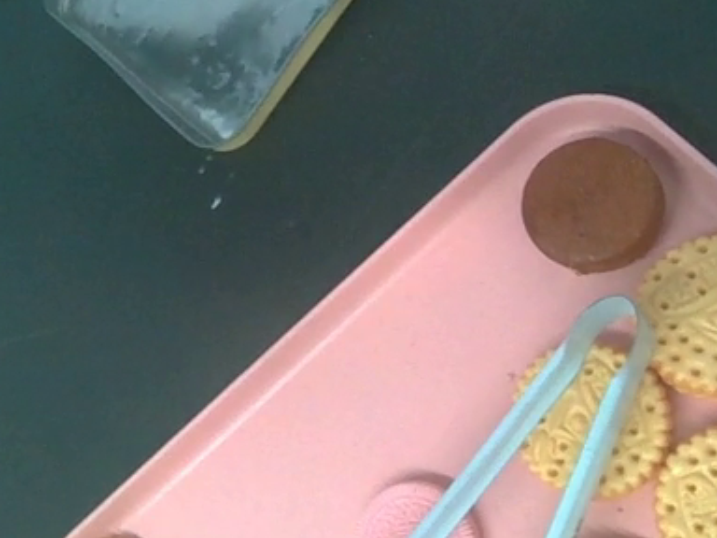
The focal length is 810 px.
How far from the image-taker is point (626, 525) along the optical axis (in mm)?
245

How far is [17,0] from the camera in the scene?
489 millimetres

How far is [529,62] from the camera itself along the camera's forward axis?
306 mm

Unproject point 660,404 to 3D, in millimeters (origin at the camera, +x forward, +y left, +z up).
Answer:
(240, -88, -39)

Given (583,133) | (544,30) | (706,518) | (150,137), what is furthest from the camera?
(150,137)

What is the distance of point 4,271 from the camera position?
41.9cm

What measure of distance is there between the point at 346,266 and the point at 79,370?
143 millimetres

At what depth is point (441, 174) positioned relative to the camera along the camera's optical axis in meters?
0.311

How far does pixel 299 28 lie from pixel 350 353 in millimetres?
153

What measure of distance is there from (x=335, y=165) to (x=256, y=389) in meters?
0.097

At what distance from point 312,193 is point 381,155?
0.111 feet

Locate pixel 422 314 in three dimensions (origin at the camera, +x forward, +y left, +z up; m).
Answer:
(0.296, -0.023, -0.016)

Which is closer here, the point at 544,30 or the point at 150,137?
the point at 544,30

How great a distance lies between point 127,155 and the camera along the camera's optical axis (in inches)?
15.70

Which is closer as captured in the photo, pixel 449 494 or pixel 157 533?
pixel 449 494

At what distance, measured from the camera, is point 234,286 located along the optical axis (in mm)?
343

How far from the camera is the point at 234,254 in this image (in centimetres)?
34.8

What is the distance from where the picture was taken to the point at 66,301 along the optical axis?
389mm

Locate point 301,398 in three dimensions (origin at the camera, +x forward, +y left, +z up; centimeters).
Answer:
(30.9, 2.2, -4.9)

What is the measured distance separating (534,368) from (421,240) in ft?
0.216

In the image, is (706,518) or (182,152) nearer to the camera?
(706,518)

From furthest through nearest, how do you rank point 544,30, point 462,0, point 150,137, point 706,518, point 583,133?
point 150,137 > point 462,0 > point 544,30 > point 583,133 > point 706,518
